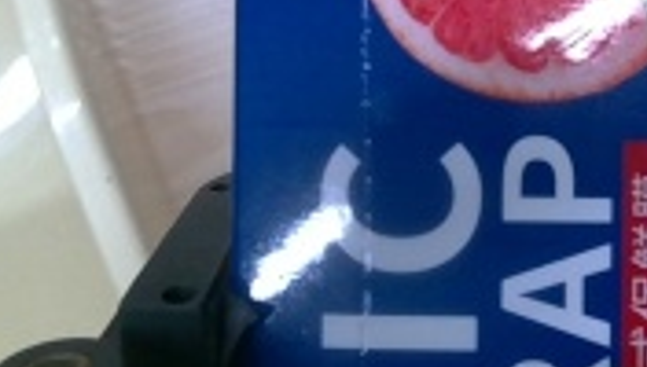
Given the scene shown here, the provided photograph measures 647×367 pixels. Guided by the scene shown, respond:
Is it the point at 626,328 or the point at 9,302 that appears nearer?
the point at 626,328

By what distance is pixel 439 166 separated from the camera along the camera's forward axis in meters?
0.08

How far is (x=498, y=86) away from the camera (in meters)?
0.08

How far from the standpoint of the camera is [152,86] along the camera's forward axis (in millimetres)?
341

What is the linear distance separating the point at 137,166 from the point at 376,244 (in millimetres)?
260

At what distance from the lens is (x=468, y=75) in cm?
7.7

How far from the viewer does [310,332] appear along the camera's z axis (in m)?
0.08

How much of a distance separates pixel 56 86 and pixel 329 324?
133 millimetres

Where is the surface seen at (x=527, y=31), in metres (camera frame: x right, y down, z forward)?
(0.020, -0.015, 0.077)

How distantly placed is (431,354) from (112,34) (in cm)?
28.9

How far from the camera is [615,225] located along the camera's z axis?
0.08 metres

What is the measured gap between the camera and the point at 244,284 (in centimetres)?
7.9

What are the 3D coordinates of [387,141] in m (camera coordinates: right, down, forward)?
(0.006, -0.004, 0.078)

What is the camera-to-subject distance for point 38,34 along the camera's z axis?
19.4cm

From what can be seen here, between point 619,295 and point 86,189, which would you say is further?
point 86,189

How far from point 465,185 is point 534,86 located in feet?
0.04

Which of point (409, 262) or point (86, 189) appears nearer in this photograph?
point (409, 262)

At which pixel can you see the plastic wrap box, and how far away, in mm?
(487, 174), 77 mm
